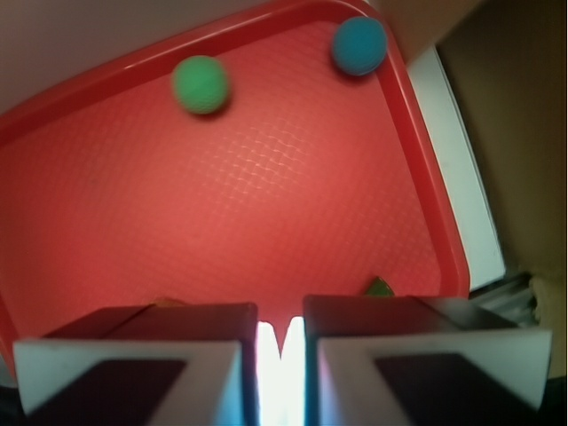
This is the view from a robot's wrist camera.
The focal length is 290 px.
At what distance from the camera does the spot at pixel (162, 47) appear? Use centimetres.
22.1
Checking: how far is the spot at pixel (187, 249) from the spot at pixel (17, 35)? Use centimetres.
19.2
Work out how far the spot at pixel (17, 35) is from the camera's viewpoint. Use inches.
6.5
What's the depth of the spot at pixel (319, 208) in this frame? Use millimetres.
244
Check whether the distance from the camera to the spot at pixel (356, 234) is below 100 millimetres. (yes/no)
No
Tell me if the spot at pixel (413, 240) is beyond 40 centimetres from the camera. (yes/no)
No
